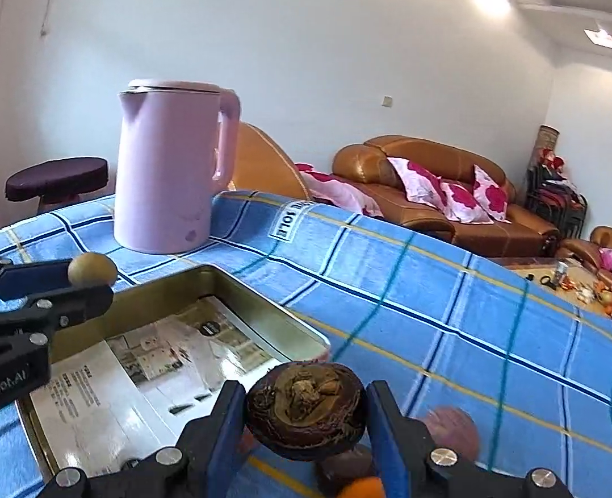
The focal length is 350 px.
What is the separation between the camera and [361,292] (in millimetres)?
392

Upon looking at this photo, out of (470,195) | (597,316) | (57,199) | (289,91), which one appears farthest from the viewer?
(470,195)

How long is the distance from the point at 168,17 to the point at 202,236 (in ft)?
6.644

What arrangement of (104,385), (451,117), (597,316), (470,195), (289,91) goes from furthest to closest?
(451,117), (470,195), (289,91), (597,316), (104,385)

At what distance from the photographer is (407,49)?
8.031ft

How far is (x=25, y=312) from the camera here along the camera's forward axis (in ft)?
0.344

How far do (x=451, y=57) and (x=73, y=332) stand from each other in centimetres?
335.9

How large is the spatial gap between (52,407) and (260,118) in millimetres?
2305

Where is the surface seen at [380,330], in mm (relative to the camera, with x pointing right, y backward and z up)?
(75, -336, -80)

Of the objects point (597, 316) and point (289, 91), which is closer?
point (597, 316)

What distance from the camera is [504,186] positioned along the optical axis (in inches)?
121.37

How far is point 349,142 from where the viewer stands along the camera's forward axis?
260.2 centimetres

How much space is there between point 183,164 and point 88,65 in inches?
77.17

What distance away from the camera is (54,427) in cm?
16.6

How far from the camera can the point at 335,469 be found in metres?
0.167

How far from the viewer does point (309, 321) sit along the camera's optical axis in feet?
1.091

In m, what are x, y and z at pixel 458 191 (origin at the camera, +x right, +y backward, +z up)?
(1.137, -2.431, 0.461)

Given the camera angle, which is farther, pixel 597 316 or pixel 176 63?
pixel 176 63

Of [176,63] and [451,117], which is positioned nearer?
[176,63]

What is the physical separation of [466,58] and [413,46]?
67.1 cm

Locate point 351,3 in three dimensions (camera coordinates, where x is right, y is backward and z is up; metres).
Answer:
(0.335, -2.114, 1.851)

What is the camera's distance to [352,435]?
9.7 cm

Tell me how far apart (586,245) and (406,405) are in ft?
11.254
